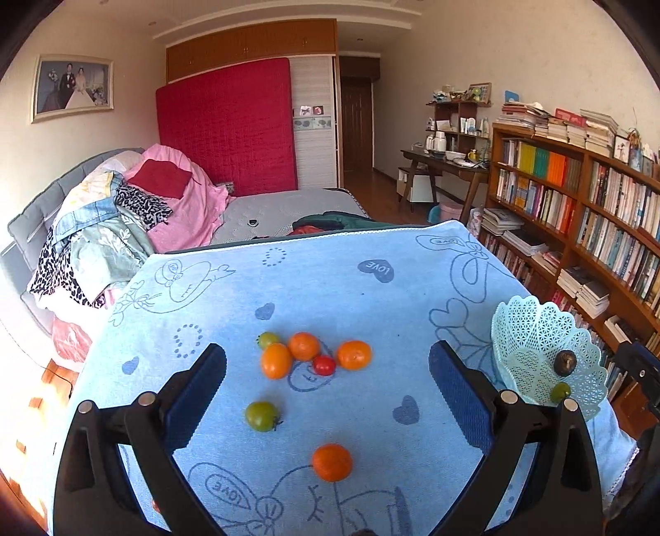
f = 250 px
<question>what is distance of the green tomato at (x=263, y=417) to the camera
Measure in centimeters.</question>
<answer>about 21.8 centimeters</answer>
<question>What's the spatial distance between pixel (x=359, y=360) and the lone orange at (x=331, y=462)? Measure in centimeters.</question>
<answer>about 12.9 centimeters</answer>
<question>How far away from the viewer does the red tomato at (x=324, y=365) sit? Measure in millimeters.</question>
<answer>about 283 millimeters</answer>
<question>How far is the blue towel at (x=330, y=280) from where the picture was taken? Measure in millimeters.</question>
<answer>about 444 millimeters</answer>
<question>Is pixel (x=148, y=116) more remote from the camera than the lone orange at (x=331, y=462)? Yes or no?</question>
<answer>yes</answer>
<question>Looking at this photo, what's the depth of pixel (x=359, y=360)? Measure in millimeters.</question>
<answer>about 283 millimeters</answer>
